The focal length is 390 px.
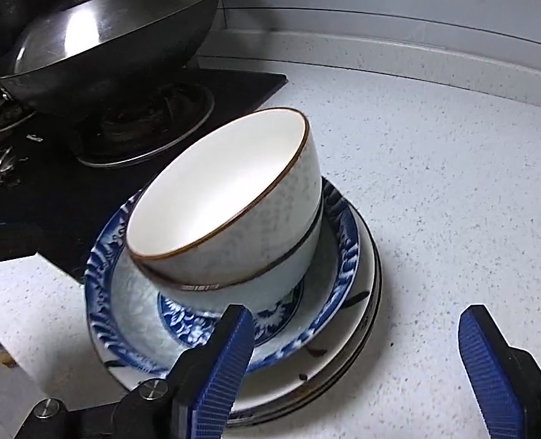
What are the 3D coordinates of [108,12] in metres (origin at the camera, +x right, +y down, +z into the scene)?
(-0.177, -0.205, 0.336)

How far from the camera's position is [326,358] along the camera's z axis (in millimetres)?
185

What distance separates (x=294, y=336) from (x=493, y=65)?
44.5cm

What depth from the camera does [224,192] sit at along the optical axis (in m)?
0.23

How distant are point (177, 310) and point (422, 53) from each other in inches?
17.61

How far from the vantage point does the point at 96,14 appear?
0.33 m

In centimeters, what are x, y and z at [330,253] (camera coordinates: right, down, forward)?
(3.3, 1.9, 21.3)

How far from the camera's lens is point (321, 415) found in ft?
0.69

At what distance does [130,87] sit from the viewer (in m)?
0.38

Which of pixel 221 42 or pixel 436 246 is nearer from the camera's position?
pixel 436 246

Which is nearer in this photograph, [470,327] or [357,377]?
[470,327]

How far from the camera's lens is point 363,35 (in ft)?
1.66

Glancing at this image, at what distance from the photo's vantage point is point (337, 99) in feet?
1.56

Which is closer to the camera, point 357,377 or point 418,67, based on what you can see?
point 357,377

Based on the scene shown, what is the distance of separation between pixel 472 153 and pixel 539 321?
0.671 feet

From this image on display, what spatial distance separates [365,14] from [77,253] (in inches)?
18.45

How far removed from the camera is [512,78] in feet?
1.37

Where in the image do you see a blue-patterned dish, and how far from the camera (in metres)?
(127, 312), 0.228 metres
